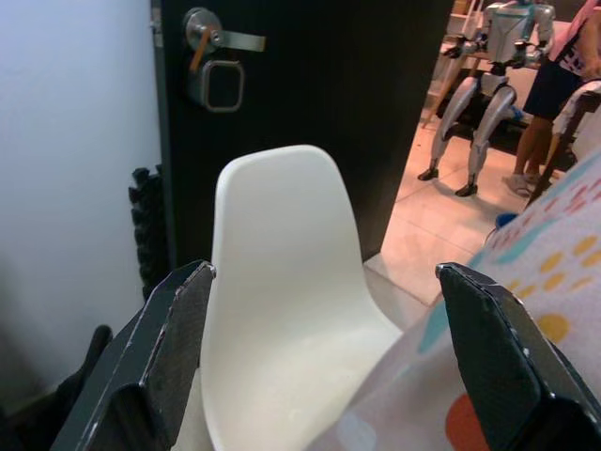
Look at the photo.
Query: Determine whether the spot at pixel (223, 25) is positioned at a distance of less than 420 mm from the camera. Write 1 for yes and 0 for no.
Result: 0
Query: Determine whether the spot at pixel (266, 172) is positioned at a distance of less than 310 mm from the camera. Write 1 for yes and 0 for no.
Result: 0
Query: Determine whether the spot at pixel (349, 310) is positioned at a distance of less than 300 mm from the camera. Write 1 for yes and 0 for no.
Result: 0
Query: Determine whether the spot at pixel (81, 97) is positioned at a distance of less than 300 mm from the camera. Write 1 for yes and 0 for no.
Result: 0
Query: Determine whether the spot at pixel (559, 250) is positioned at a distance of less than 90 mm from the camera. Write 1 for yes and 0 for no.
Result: 0
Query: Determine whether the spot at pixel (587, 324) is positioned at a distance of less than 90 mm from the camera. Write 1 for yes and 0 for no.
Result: 0
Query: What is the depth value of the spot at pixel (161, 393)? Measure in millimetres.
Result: about 71 mm
